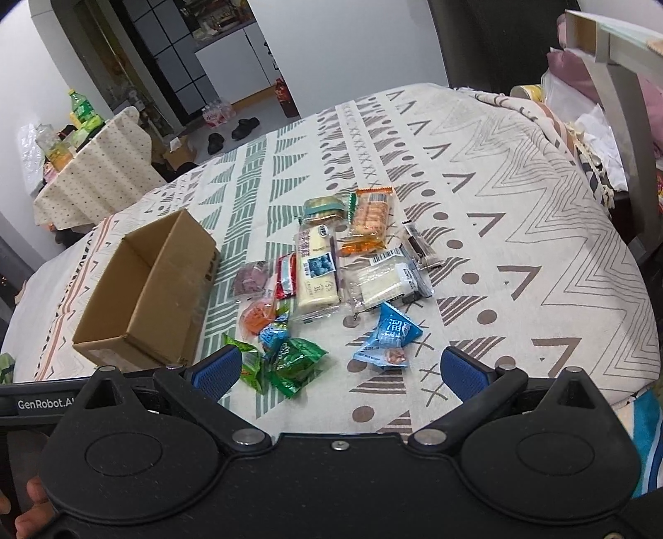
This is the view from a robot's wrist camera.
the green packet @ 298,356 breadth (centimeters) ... 3.9
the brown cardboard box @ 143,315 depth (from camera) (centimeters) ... 27.0
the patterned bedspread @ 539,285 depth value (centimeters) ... 24.0
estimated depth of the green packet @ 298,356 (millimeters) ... 261
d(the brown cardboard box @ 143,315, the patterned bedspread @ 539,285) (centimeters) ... 38.5
